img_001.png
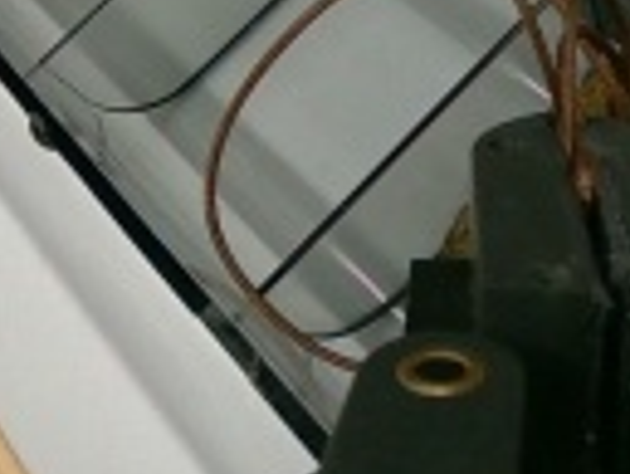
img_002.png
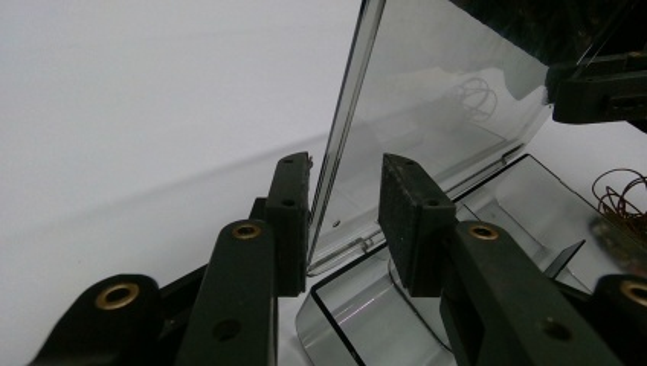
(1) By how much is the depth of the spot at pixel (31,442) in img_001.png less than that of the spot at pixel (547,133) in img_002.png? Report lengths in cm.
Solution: 17.2 cm
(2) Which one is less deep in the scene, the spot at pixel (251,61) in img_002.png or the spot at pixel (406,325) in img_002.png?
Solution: the spot at pixel (406,325) in img_002.png
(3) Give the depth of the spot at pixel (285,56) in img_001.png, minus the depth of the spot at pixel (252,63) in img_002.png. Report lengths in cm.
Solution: -10.2 cm
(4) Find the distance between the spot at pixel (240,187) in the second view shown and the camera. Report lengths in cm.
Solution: 19.5 cm
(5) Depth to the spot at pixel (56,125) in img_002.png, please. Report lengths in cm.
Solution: 18.7 cm
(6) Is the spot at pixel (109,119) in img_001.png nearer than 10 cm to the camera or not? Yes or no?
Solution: no
